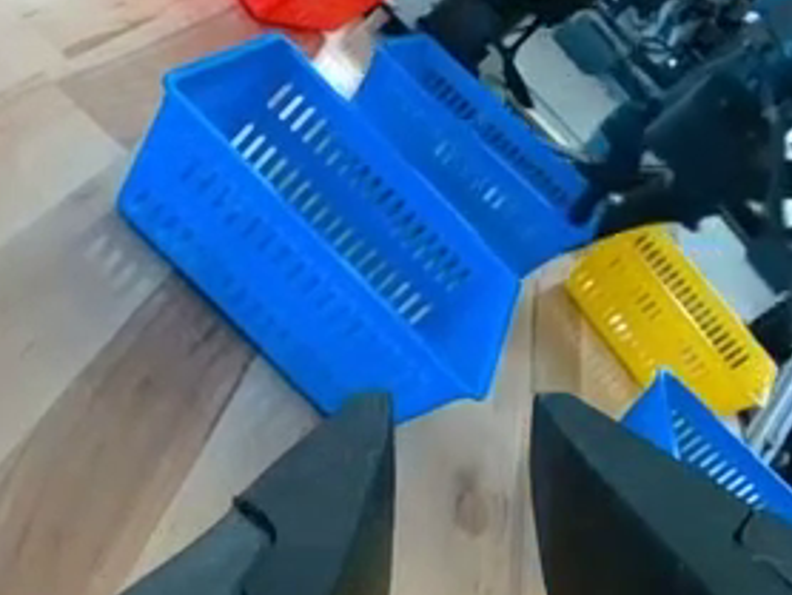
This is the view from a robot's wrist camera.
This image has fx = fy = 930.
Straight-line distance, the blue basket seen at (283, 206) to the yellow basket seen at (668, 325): 0.392 meters.
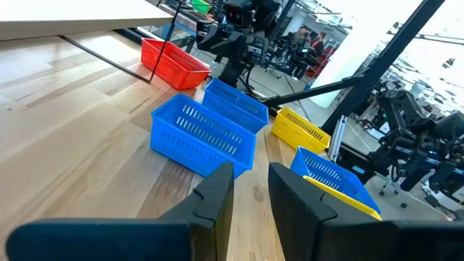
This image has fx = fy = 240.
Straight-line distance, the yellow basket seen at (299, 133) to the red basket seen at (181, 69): 0.339 meters.
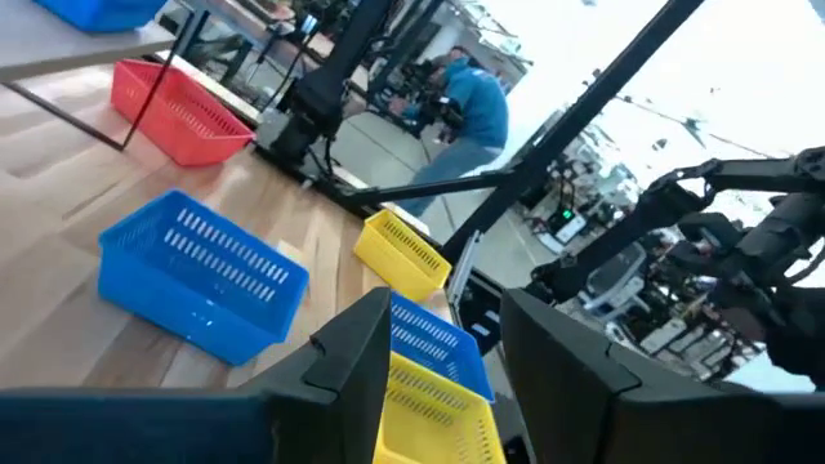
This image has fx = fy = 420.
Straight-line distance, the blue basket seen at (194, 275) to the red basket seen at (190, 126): 0.210 meters.
